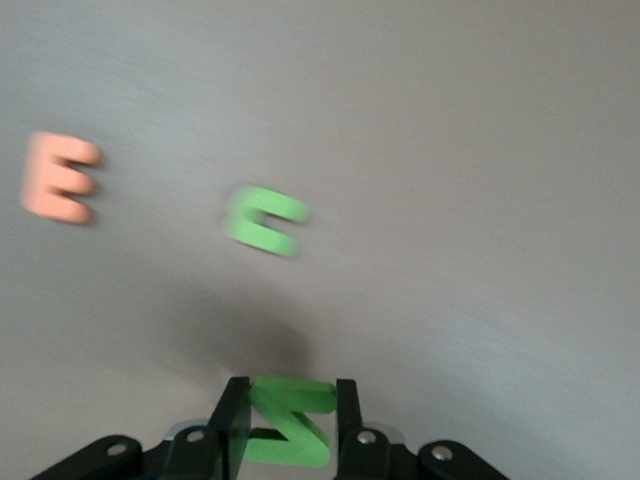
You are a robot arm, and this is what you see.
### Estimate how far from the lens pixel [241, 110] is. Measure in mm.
Its depth is about 173 mm.

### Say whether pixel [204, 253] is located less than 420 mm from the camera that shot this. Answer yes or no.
Yes

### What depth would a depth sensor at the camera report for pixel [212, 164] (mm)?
Roughly 173 mm.

